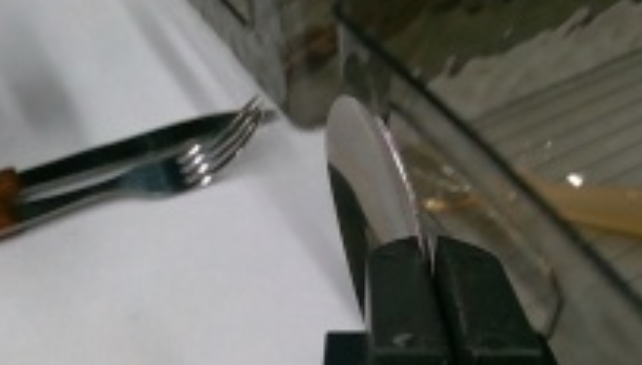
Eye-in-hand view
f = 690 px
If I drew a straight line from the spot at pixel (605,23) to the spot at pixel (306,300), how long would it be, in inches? approx 7.2 in
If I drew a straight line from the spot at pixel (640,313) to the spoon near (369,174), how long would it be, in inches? approx 2.5 in
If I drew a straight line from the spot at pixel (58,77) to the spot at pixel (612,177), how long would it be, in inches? approx 10.1 in
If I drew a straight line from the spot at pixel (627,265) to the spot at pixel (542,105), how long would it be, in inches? approx 3.6 in
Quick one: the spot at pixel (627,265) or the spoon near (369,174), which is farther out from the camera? The spot at pixel (627,265) is the farther one.
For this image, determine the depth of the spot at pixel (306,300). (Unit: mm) Looks like 235 mm.
